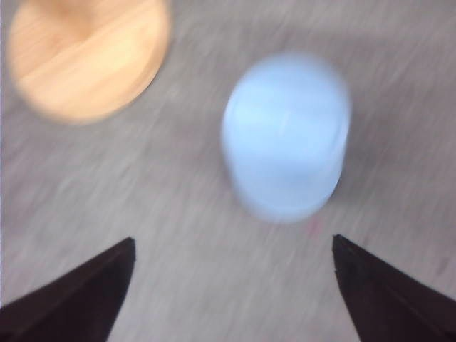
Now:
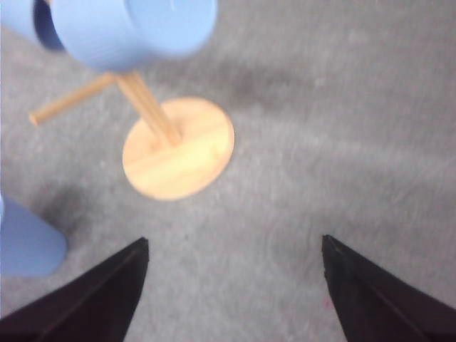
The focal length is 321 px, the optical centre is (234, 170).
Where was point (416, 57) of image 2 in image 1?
out of view
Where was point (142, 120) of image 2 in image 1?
[26, 5]
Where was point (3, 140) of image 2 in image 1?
out of view
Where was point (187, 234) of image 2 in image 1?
[127, 165]
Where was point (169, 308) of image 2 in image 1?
hidden
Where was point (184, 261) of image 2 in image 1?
[131, 201]
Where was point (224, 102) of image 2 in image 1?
out of view
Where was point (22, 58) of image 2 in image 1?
out of view
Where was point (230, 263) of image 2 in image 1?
[191, 194]
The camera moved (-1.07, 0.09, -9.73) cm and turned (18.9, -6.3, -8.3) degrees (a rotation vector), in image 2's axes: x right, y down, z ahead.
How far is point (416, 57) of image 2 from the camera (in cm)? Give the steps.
Same point in image 1: out of view, so can't triangulate
Depth by eye ≈ 39.6 cm
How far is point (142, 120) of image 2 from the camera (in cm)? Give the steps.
Same point in image 1: (26, 5)
Lens distortion: small
Without the rotation = (26, 5) rotated by (-18.9, 6.3, 8.3) degrees = (106, 107)
Parallax in x = 106 - 142 = -36 px
Pixels from centre = 106 - 234 = -128 px
Depth = (focal length · move right - pixels from centre · move ahead) / parallax = (321 · (-1.07) - (-128) · (-9.73)) / (-36) = (-343.47 - 1245.44) / (-36) = -1588.91 / (-36) = 44.1 cm
